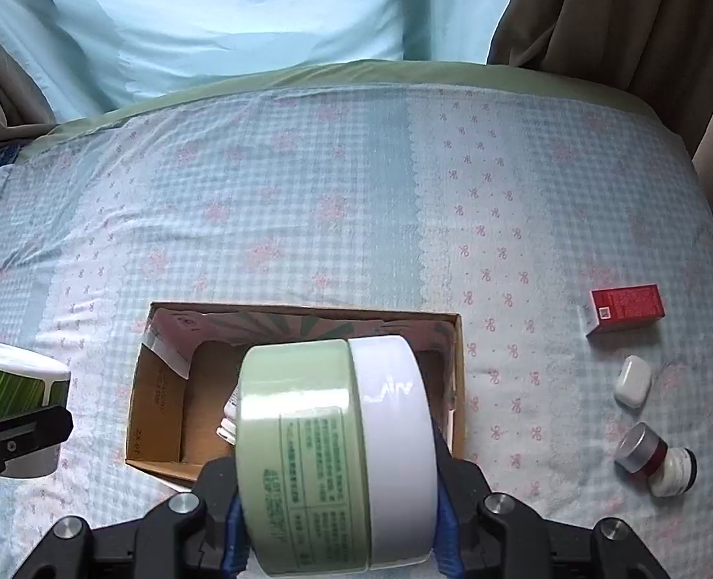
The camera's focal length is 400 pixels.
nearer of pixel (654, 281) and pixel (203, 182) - Pixel (654, 281)
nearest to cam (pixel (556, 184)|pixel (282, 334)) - Pixel (282, 334)
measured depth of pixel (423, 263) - 18.6 inches
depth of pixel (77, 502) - 15.1 inches
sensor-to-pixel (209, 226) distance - 21.1 inches
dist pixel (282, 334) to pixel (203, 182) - 12.3 inches
